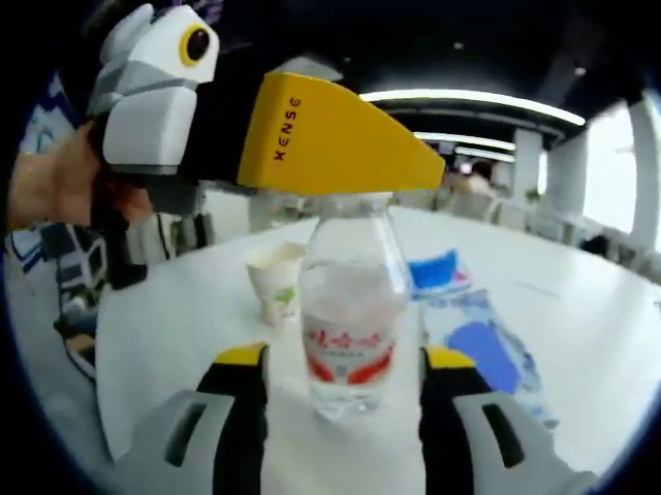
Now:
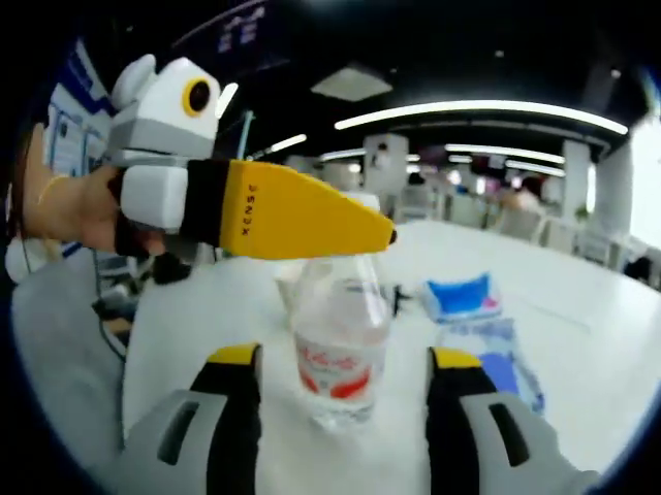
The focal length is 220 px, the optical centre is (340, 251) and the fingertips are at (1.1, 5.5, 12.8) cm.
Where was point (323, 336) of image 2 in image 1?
[342, 314]
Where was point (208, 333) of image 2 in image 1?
[177, 337]
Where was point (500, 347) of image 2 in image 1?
[479, 316]
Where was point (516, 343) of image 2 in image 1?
[494, 312]
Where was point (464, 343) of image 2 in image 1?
[444, 316]
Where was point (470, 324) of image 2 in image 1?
[446, 297]
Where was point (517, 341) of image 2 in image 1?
[494, 310]
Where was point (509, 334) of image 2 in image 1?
[485, 304]
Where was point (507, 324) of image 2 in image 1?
[480, 295]
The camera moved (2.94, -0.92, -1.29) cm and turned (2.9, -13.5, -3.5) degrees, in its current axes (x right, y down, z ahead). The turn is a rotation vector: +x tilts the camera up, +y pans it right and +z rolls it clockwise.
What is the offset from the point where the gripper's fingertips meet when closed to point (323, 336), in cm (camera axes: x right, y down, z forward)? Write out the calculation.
Same point in image 1: (342, 314)
Lens distortion: small
Without the rotation = (342, 314) rotated by (-2.9, 13.5, 3.5) degrees = (391, 330)
Disparity in x = 391 - 323 = 68 px
Pixels from centre = 391 - 340 = 51 px
Depth = (focal length · move right - pixels from centre · move ahead) / disparity = (220 · 2.94 - 51 · (-1.29)) / 68 = (646.8 - (-65.79)) / 68 = 712.59 / 68 = 10.5 cm
Right of the camera ≈ -0.9 cm
Down from the camera ≈ 4.3 cm
From the fingertips = (right, down, depth) - fingertips = (-0.9, 4.3, 10.5) - (1.1, 5.5, 12.8) = (-2.0, -1.2, -2.3) cm
Is that point where the fingertips would close? maybe
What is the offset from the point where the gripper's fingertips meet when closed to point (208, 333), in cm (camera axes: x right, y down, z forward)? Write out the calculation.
Same point in image 1: (177, 337)
Lens distortion: too large to triangulate
Depth by eye ≈ 24.2 cm
Right of the camera ≈ -17.9 cm
Down from the camera ≈ 11.0 cm
From the fingertips = (right, down, depth) - fingertips = (-17.9, 11.0, 24.2) - (1.1, 5.5, 12.8) = (-19.0, 5.5, 11.4) cm
Is that point where the fingertips would close? no
